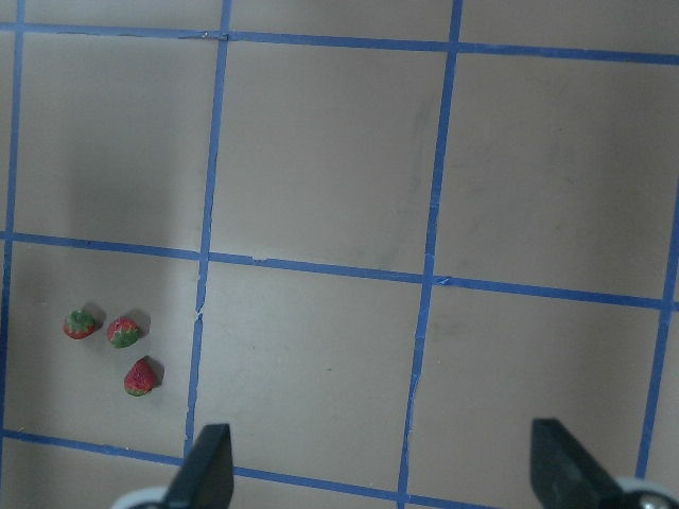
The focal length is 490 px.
Does the spot at (626, 293) sit beyond the 900mm mark from the camera?
1. Yes 2. No
2
Does the spot at (405, 438) sit beyond the 280mm mark from the camera?
1. Yes 2. No
1
Does the spot at (68, 193) sit beyond the 250mm mark from the camera?
1. No 2. Yes
2
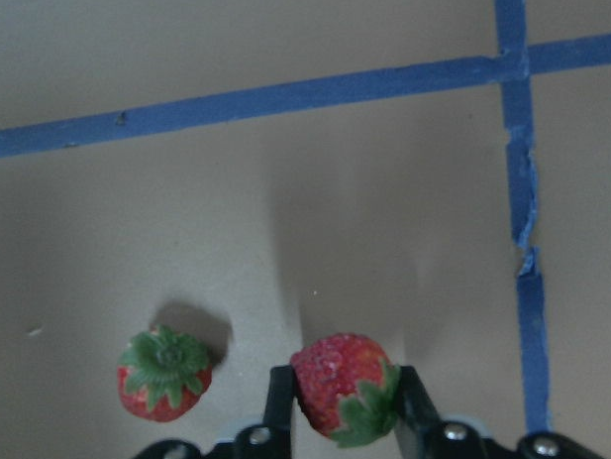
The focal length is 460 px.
Does the spot at (194, 95) sit beyond the 100mm mark from the camera?
1. Yes 2. No
1
Does the spot at (529, 176) sit beyond the 200mm mark from the camera?
1. Yes 2. No
2
Does the spot at (226, 450) sit beyond the 80mm mark from the camera?
1. Yes 2. No
1
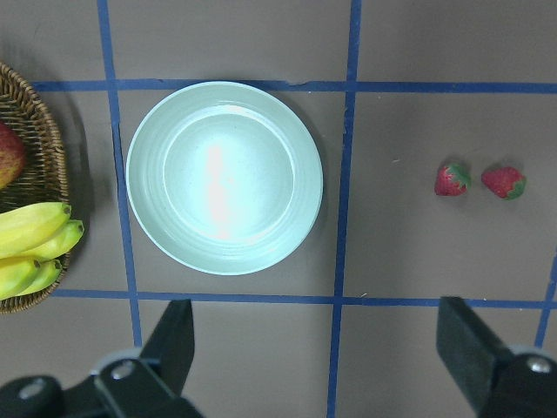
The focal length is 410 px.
Does the spot at (275, 263) sit beyond the 1100mm mark from the camera?
1. Yes 2. No
2
Does the spot at (490, 58) sit beyond the 200mm mark from the camera?
1. No 2. Yes
2
Does the spot at (332, 239) sit beyond the 900mm mark from the camera?
1. No 2. Yes
1
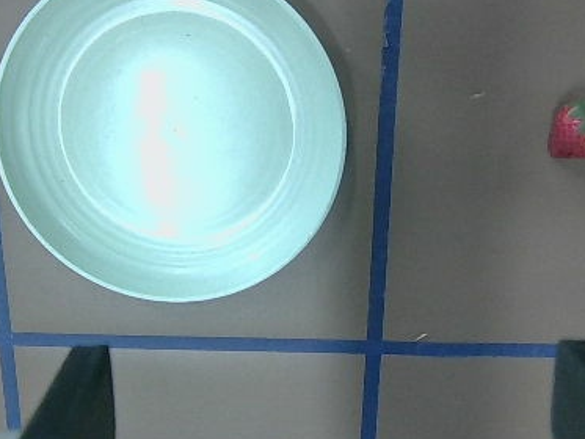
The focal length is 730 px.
Does the spot at (90, 323) sit beyond the 300mm mark from the camera?
1. No 2. Yes
2
Does the spot at (389, 348) sit beyond the 200mm mark from the camera?
1. Yes 2. No
1
Does the spot at (548, 322) sit beyond the 210mm mark from the camera?
1. No 2. Yes
2
